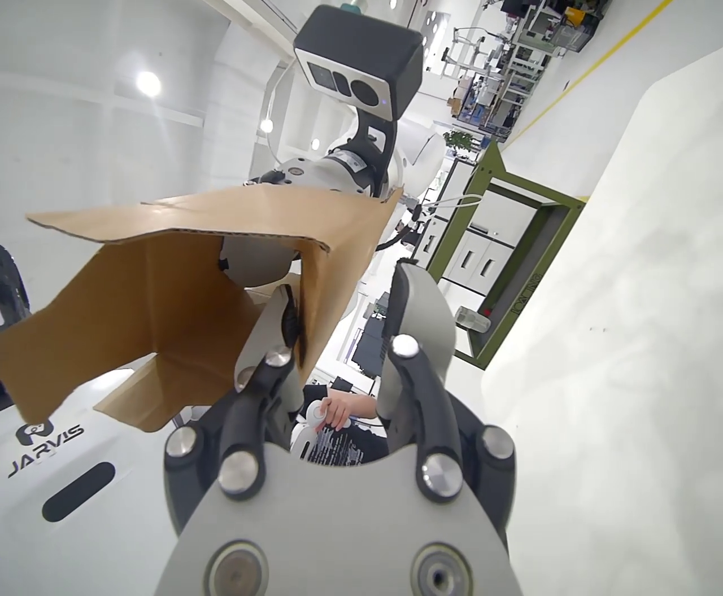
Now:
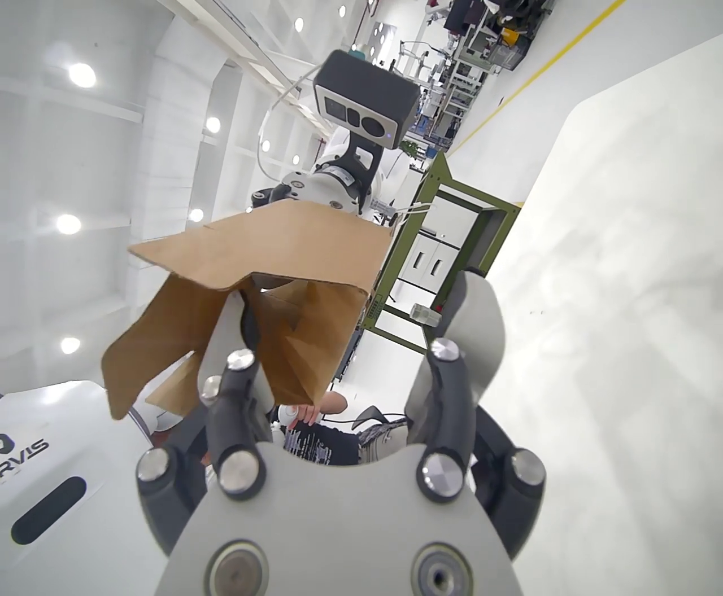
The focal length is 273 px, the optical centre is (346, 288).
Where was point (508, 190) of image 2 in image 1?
[574, 184]
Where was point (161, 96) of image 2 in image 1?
[220, 101]
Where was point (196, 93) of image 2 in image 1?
[251, 96]
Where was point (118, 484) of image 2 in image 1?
[145, 474]
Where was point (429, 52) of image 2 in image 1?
[485, 37]
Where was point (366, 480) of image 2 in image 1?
on the gripper
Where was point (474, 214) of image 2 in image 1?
[532, 210]
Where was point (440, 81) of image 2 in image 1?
[498, 67]
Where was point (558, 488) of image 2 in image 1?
[616, 546]
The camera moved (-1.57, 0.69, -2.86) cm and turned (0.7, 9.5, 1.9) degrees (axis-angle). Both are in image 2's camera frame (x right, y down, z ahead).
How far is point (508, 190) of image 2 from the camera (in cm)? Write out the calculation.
In image 1: (574, 184)
Lens distortion: too large to triangulate
Estimated depth: about 230.1 cm
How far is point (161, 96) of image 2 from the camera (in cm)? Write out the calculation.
In image 1: (220, 101)
Lens distortion: too large to triangulate
Estimated depth: about 357.1 cm
